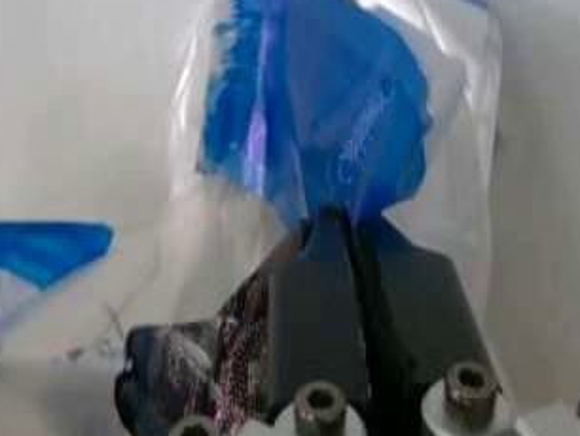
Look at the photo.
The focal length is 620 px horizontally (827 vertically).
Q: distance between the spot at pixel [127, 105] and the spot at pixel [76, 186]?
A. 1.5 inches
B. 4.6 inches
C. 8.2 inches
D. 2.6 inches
B.
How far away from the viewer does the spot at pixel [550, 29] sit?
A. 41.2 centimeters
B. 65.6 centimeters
A.
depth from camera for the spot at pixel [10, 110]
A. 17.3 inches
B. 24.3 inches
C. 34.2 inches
B.
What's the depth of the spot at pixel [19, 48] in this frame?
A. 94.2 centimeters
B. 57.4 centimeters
B.
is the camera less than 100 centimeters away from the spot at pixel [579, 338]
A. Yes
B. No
A.
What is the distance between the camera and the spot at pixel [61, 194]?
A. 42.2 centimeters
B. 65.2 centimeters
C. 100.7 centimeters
B.
